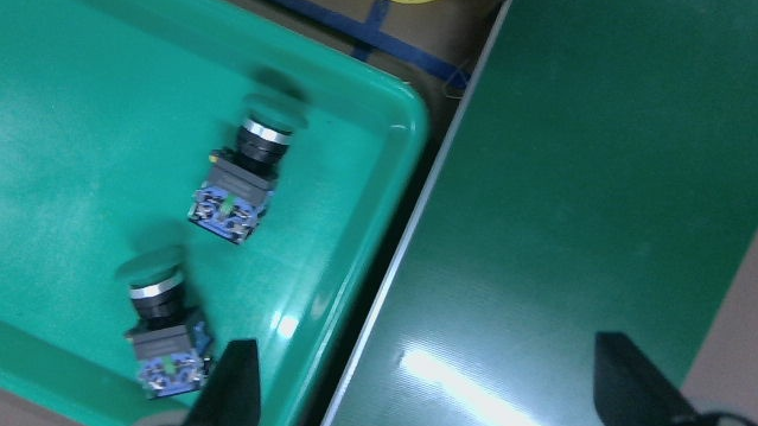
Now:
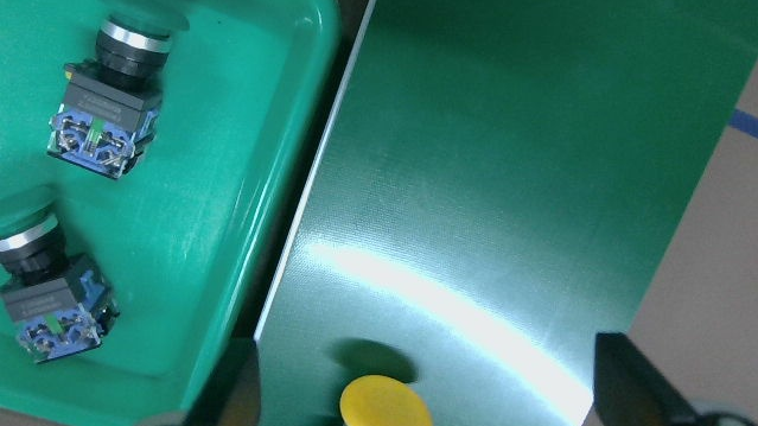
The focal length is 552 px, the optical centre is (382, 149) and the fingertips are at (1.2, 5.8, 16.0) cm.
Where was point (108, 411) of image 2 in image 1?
out of view
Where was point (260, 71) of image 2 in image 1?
[358, 163]
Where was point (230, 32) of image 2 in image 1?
[337, 130]
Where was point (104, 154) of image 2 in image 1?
[231, 224]
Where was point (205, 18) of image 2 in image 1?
[319, 118]
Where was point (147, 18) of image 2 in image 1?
[278, 117]
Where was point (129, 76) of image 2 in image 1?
[258, 162]
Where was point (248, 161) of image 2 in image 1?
[341, 237]
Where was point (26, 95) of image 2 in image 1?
[175, 172]
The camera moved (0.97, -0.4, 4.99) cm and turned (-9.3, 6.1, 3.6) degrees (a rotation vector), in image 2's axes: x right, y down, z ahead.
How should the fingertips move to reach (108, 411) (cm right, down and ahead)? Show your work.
Same point in image 1: out of view, so can't triangulate
Estimated depth ≈ 28.2 cm
Right of the camera = (x − centre x) × depth ÷ focal length = (108 − 382) × 28.2 ÷ 552 = -14.0 cm
Down from the camera = (y − centre y) × depth ÷ focal length = (411 − 149) × 28.2 ÷ 552 = 13.4 cm
Offset = (right, down, depth) − fingertips = (-14.0, 13.4, 28.2) − (1.2, 5.8, 16.0) = (-15.2, 7.6, 12.2) cm
Between the fingers? no
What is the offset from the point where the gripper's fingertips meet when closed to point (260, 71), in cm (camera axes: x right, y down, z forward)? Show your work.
Same point in image 1: (358, 163)
Lens distortion: small
With the camera's turn undone = (358, 163) rotated by (9.3, -6.1, -3.6) degrees = (296, 76)
Disparity in x = 296 − 260 = 36 px
Pixels from centre = 296 − 382 = -86 px
Depth = (focal length × move right − pixels from centre × move ahead) ÷ disparity = (552 × 0.97 − (-86) × 4.99) ÷ 36 = (535.44 − (-429.14)) ÷ 36 = 964.58 ÷ 36 = 26.8 cm
Right of the camera = (x − centre x) × depth ÷ focal length = (260 − 382) × 26.8 ÷ 552 = -5.9 cm
Down from the camera = (y − centre y) × depth ÷ focal length = (71 − 149) × 26.8 ÷ 552 = -3.8 cm
Offset = (right, down, depth) − fingertips = (-5.9, -3.8, 26.8) − (1.2, 5.8, 16.0) = (-7.1, -9.6, 10.8) cm
Between the fingers? no
